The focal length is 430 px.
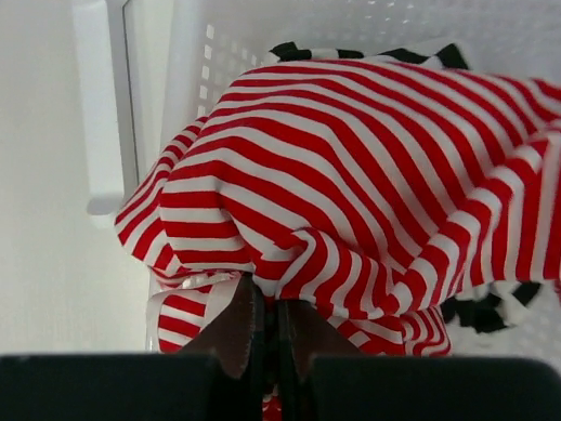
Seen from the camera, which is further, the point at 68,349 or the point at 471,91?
the point at 68,349

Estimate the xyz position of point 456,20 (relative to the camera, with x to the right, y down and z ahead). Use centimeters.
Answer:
(10.0, -10.8, 24.4)

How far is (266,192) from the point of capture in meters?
0.124

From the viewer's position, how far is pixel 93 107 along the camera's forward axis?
12.11 inches

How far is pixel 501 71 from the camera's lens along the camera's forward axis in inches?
11.07

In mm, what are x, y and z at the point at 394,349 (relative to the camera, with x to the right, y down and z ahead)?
(35, 42, 128)

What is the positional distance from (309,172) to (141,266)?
0.810ft

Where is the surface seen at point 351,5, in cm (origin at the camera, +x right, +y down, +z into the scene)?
(4.1, -11.8, 24.7)

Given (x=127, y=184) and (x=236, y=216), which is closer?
(x=236, y=216)

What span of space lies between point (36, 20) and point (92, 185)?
13.9 cm

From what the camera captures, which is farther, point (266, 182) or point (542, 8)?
point (542, 8)

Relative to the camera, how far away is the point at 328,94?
0.141m

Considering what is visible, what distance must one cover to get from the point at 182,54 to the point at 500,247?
16.9cm

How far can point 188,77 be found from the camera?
0.214 metres

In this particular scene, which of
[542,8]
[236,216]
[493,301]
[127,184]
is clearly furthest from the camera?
[127,184]

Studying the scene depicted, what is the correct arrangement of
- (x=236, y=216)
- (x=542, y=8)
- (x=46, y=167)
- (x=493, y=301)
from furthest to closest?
1. (x=46, y=167)
2. (x=493, y=301)
3. (x=542, y=8)
4. (x=236, y=216)

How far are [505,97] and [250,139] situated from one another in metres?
0.083

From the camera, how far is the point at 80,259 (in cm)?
34.0

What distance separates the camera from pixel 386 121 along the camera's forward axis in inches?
5.28

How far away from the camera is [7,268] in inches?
13.70

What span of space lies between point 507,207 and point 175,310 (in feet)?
0.343

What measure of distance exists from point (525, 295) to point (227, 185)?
244 mm

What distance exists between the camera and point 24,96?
333mm
